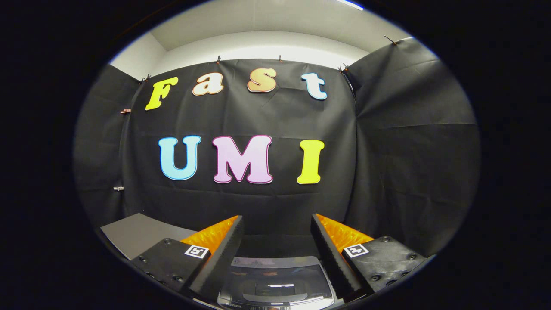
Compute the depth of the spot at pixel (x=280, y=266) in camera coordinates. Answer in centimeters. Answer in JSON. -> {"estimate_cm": 36.5}
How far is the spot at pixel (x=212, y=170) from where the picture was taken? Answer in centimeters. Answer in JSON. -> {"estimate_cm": 77.3}
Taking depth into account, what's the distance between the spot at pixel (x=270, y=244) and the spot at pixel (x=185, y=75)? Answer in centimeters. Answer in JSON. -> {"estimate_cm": 156.9}
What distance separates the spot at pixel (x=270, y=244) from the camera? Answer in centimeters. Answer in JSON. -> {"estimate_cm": 79.7}
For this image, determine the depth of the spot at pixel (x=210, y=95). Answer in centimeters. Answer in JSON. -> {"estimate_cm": 76.8}
